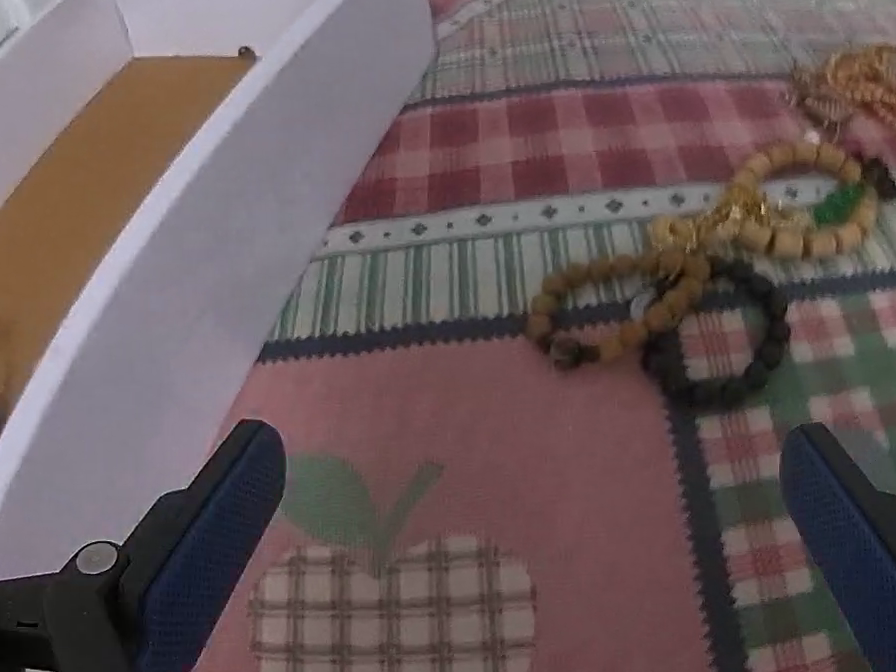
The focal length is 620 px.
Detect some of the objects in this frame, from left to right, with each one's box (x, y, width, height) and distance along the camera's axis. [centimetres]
brown bead bracelet: [524, 247, 187, 123]; 26.8 cm
black bead bracelet: [642, 258, 148, 153]; 25.6 cm

